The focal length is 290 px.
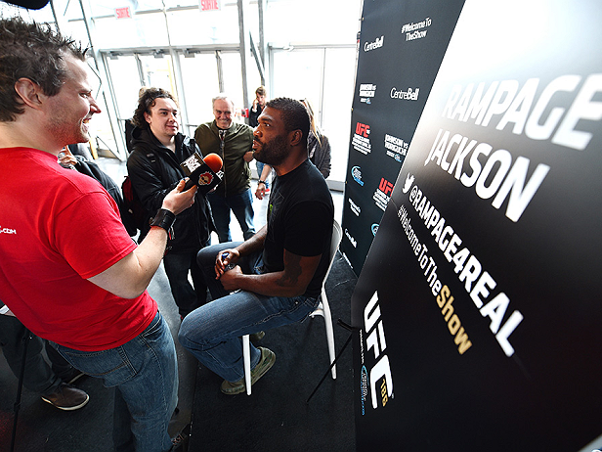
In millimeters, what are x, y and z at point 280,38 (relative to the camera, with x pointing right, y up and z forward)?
(-336, 3246, 5008)

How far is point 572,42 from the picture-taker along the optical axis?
0.36 metres

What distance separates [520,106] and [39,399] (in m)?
2.54

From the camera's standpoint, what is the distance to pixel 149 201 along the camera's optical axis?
1.71m

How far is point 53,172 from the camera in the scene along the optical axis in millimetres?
511

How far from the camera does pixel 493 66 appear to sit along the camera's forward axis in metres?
0.53

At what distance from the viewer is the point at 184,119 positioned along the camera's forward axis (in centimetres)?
636

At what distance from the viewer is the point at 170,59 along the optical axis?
578 cm

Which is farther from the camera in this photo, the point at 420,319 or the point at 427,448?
the point at 420,319

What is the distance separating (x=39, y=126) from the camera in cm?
47

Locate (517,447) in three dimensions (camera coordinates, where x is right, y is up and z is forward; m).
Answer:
(0.25, -0.25, 0.32)

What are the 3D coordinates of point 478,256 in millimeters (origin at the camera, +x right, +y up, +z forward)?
(279, -49, 442)

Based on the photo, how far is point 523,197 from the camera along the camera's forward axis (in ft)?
1.25

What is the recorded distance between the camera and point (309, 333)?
218cm

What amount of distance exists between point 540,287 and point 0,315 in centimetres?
180

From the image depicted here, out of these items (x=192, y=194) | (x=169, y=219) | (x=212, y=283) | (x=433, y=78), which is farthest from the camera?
(x=212, y=283)

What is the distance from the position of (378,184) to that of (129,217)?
1827 millimetres

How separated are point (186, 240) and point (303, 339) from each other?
1088mm

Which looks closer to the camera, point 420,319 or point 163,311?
point 420,319

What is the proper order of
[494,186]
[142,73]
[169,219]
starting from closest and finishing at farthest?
[494,186] → [169,219] → [142,73]

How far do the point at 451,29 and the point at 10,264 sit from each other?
1.90 meters

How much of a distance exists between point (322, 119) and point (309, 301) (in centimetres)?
460

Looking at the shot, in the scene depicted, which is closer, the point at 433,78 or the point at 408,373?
the point at 408,373
